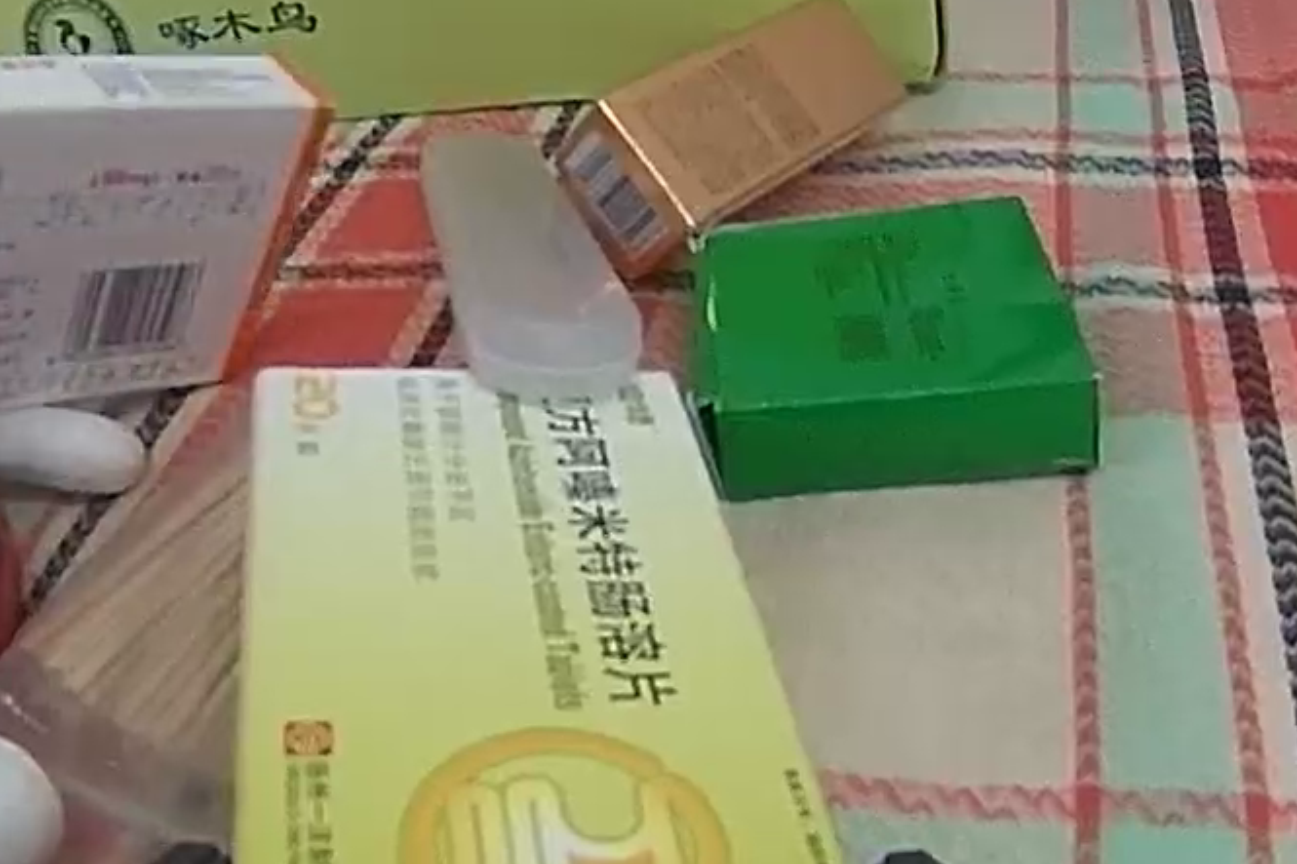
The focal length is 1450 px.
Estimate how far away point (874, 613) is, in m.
0.210
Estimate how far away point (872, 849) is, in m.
0.178
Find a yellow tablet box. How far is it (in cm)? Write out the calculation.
Pixel: (537, 845)
Edges: (240, 756), (804, 756)
Size in pixels = 804 - 240 = 564 px
Physical size ~ 5.5 cm
Depth = focal length * physical size / size in pixels = 1450 * 5.5 / 564 = 14.1 cm
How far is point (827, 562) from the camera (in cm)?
22.0
